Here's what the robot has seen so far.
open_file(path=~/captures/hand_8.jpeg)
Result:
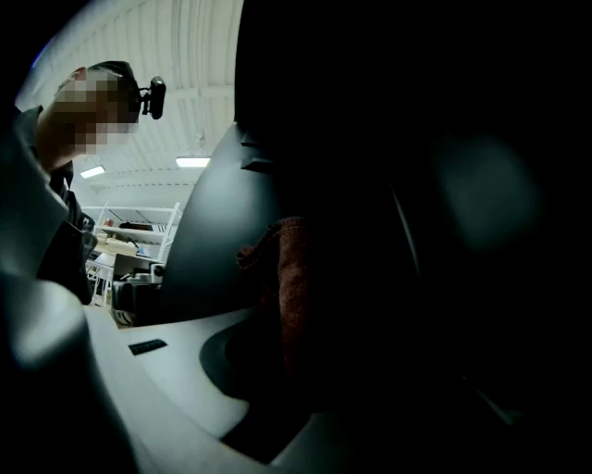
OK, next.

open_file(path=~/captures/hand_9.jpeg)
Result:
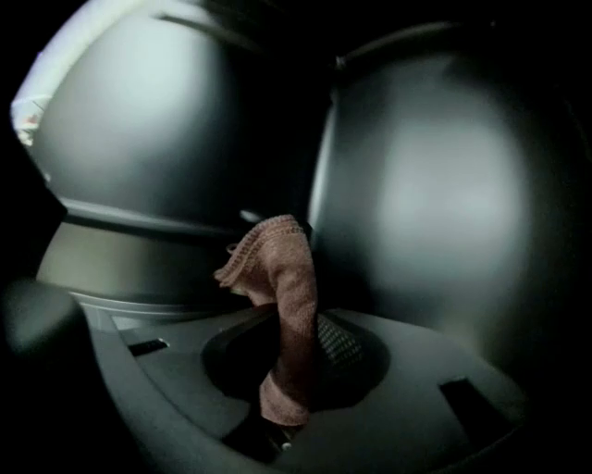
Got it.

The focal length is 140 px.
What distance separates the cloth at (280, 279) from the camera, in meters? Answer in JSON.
{"estimate_m": 0.096}
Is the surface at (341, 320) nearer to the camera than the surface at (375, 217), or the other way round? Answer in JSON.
{"estimate": "surface at (341, 320)"}
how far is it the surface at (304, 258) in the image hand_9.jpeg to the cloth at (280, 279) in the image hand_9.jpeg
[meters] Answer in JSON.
{"estimate_m": 0.022}
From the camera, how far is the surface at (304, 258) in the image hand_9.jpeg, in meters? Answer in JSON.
{"estimate_m": 0.098}
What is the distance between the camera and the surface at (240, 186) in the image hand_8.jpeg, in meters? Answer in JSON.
{"estimate_m": 0.164}
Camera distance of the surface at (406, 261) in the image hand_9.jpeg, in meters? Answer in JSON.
{"estimate_m": 0.088}
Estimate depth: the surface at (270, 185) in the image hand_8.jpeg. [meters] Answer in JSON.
{"estimate_m": 0.173}
